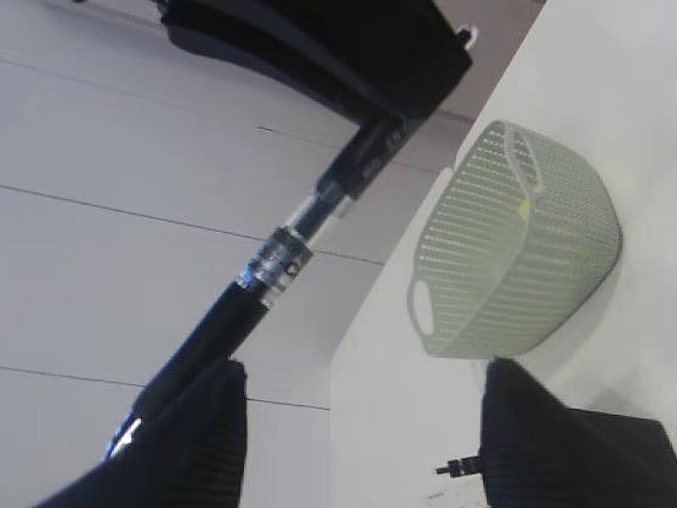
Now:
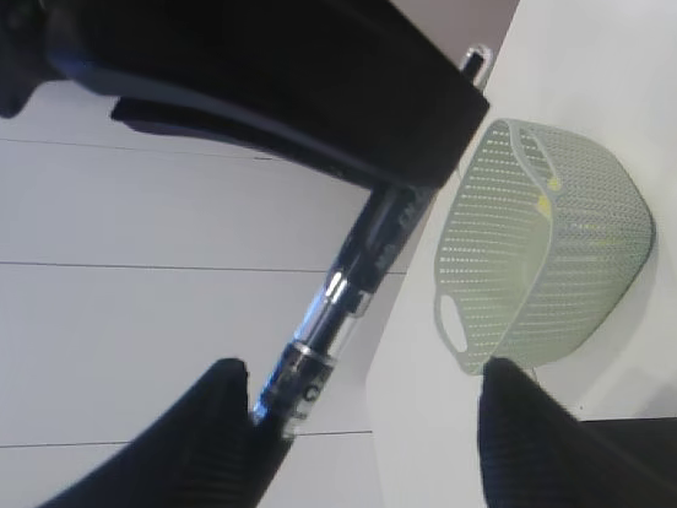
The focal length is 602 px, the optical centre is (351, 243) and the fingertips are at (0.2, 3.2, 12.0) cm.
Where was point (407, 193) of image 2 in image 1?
[396, 121]
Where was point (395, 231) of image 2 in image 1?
[382, 150]
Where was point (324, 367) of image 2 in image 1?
[305, 250]
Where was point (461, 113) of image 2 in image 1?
[450, 67]
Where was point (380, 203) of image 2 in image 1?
[370, 132]
